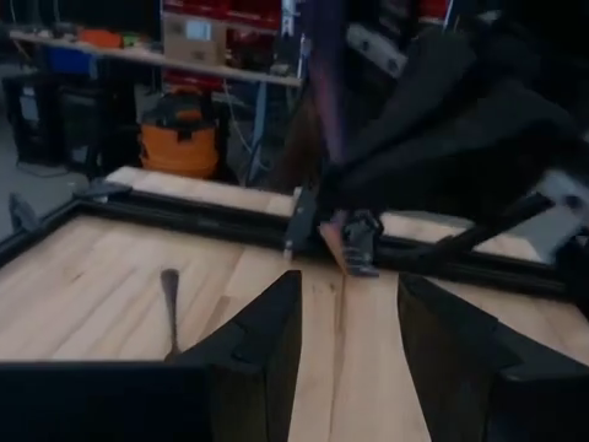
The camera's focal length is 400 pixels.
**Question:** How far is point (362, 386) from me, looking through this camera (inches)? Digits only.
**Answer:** 15

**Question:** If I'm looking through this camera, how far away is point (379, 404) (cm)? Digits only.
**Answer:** 36

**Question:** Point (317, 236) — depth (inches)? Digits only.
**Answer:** 22

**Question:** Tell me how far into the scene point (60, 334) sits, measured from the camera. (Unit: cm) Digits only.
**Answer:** 39

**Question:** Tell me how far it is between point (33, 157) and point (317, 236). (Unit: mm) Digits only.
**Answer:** 2811

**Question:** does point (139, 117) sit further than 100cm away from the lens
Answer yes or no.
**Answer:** Yes

